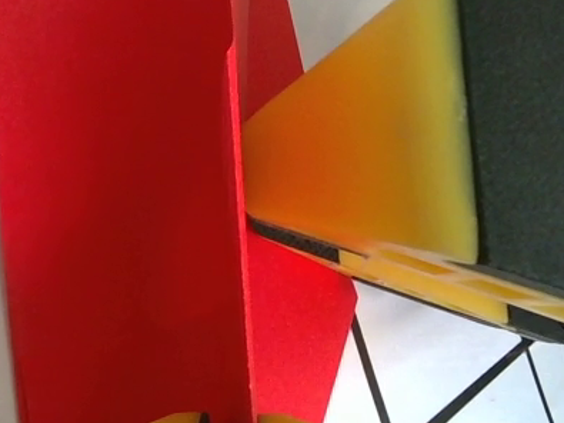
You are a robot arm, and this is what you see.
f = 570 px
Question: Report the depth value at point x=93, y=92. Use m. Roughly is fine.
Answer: Approximately 0.11 metres

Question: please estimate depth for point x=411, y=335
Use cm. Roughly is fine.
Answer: Approximately 17 centimetres

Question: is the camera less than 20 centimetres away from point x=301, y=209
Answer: Yes

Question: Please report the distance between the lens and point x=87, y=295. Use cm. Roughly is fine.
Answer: Approximately 10 centimetres

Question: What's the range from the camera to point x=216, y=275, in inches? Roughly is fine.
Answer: Approximately 5 inches

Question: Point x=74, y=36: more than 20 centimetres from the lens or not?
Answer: No

